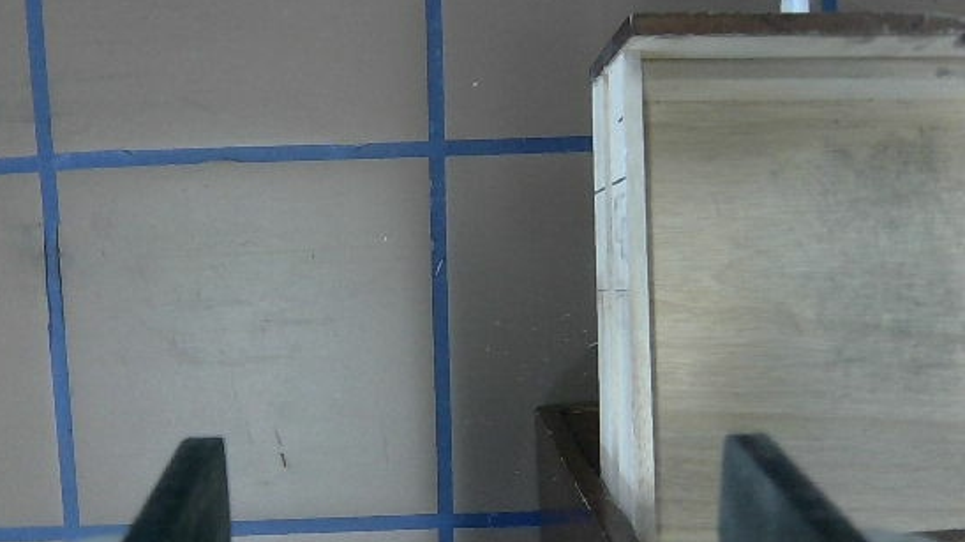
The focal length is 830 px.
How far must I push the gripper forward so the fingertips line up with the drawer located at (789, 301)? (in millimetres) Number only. 240
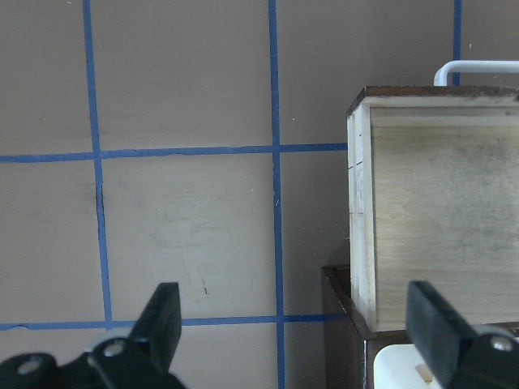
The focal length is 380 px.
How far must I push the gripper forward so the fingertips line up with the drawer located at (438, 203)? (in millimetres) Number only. 246
